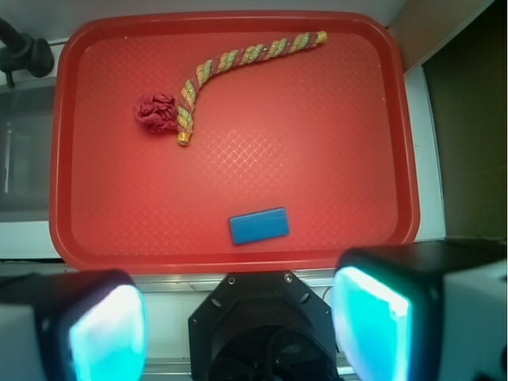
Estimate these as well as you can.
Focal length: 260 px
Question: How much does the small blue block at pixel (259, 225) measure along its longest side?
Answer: 6.3 cm

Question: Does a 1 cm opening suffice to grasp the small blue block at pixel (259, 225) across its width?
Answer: no

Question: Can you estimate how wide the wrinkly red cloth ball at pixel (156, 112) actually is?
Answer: 4.6 cm

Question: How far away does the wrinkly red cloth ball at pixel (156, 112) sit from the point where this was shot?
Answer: 28.3 cm

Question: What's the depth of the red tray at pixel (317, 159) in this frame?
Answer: 29.9 cm

